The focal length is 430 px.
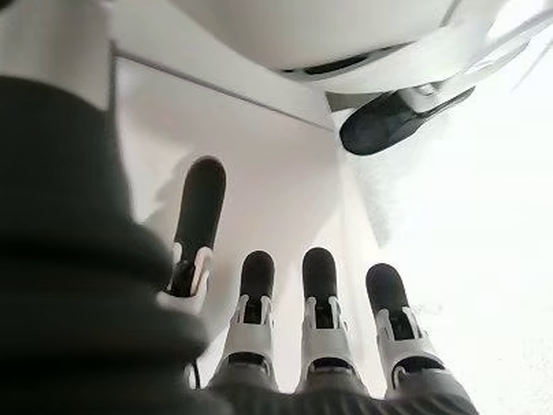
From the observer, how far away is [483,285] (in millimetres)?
566

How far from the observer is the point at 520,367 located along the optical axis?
0.56 m

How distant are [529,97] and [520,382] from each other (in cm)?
35.1

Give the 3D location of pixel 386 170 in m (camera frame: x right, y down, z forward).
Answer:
(0.150, -0.051, 0.584)

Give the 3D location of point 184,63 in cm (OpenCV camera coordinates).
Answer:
(-4.1, -6.4, 18.7)

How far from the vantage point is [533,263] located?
1.787ft

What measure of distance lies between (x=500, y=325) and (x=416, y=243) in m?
0.14

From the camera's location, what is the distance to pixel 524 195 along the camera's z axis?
54.0 cm

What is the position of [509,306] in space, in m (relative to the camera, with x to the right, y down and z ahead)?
(0.291, 0.121, 0.558)

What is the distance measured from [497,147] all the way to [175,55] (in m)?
0.48

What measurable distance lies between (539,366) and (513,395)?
0.160 ft

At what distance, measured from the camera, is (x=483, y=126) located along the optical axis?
1.794 feet

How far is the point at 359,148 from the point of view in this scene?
558mm

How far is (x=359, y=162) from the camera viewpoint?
1.943ft

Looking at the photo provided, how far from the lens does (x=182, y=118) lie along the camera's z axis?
0.17 m

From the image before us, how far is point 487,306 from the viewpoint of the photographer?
0.57 m
